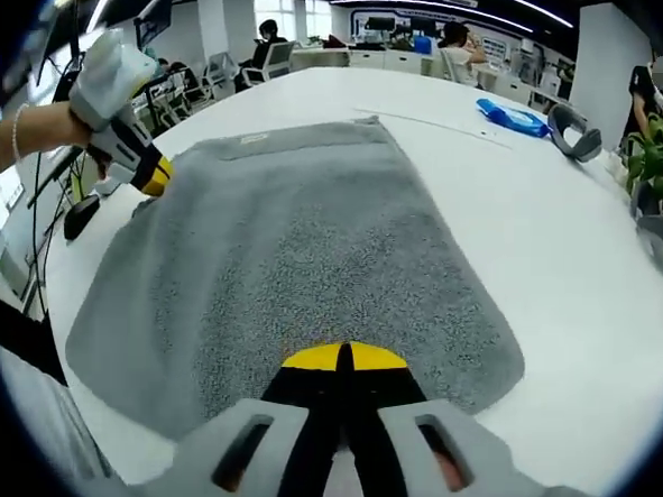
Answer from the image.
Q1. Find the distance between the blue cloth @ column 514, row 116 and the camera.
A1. ~34.6 centimeters

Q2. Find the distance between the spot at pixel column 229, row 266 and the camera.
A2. ~15.2 centimeters

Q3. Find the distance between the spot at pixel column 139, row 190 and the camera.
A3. ~18.4 centimeters

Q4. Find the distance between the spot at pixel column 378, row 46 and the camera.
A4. ~190.6 centimeters

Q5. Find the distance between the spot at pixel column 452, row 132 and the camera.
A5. ~30.7 centimeters

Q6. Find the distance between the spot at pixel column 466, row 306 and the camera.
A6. ~12.1 centimeters

